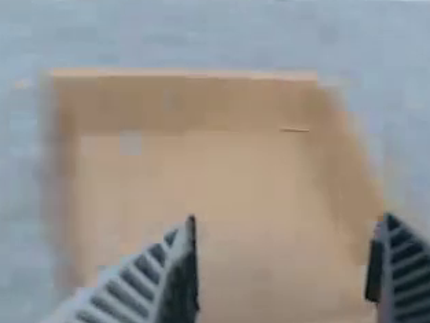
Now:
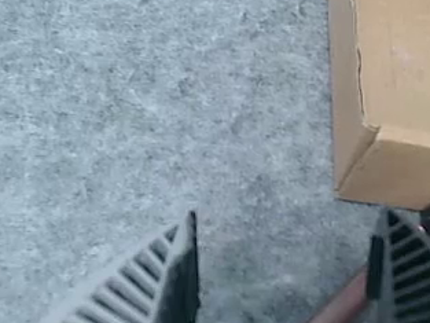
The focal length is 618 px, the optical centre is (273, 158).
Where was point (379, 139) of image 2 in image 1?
out of view
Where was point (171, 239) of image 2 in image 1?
on the gripper
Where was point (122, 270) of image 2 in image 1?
on the gripper
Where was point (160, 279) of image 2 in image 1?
on the gripper
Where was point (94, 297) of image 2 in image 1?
on the gripper
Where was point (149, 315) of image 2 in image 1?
on the gripper
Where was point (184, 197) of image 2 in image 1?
out of view
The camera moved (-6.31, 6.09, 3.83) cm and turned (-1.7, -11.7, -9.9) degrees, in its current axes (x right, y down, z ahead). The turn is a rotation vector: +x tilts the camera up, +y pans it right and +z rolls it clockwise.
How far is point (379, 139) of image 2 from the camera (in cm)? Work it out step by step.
In image 1: out of view, so can't triangulate
Depth ≈ 17.9 cm
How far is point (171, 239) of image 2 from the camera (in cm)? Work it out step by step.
In image 1: it moves with the camera, so can't triangulate
Depth ≈ 11.5 cm
